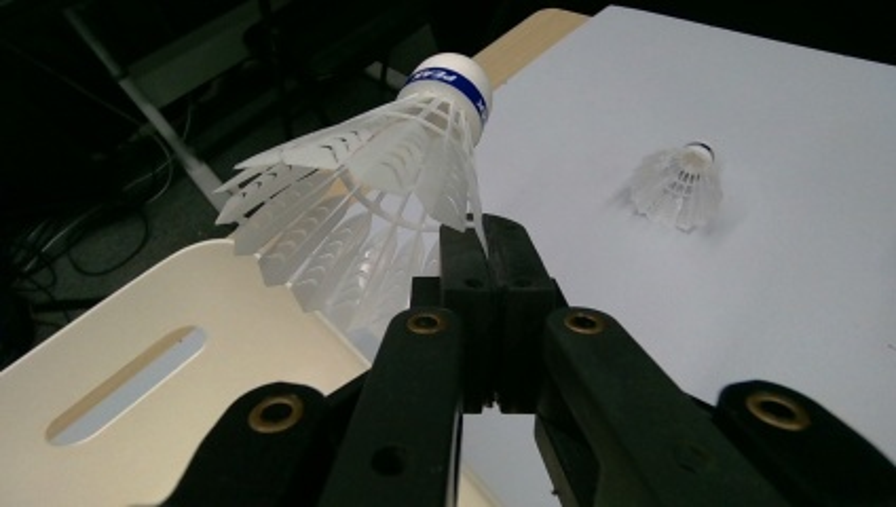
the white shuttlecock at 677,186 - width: 6.6cm
